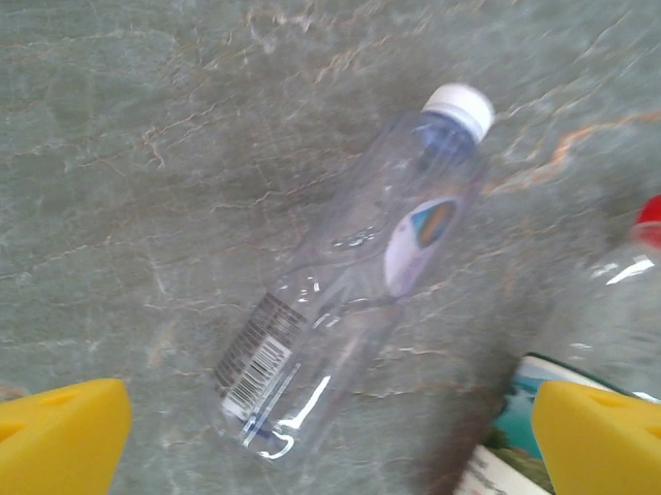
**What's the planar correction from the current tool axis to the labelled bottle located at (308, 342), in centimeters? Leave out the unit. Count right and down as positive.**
-0.9, 2.7

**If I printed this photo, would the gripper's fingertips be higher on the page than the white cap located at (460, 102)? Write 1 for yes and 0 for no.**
0

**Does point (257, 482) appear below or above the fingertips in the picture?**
below

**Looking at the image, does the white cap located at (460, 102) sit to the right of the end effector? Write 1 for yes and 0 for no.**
1

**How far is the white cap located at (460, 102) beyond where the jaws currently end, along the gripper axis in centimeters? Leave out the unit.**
12.3

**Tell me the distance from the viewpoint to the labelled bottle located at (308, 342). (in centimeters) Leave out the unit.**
15.3

